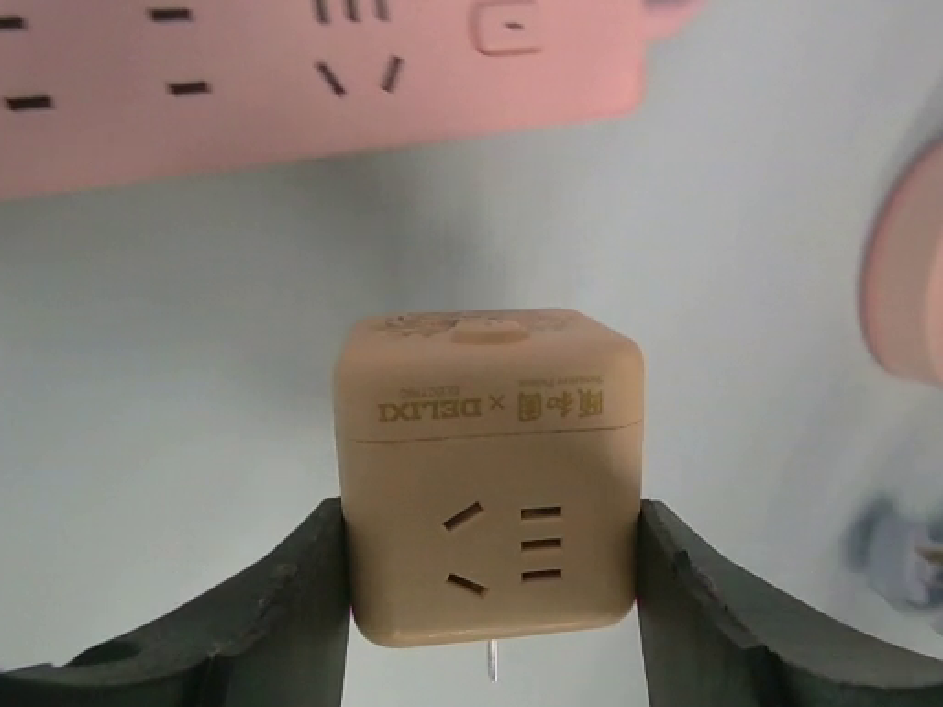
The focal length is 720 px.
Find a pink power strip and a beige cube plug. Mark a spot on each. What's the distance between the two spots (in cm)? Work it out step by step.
Pink power strip: at (52, 87), depth ≈ 13.5 cm
Beige cube plug: at (488, 426), depth ≈ 11.9 cm
Gap in the image plane ≈ 10.3 cm
Depth gap = 13.5 − 11.9 = 1.6 cm
Straight-line distance = √(gap in the image plane² + depth gap²) = √(10.3² + 1.6²) = 10.4 cm
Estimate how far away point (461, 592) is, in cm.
12.6
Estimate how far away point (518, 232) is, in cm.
20.7
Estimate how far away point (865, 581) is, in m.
0.331
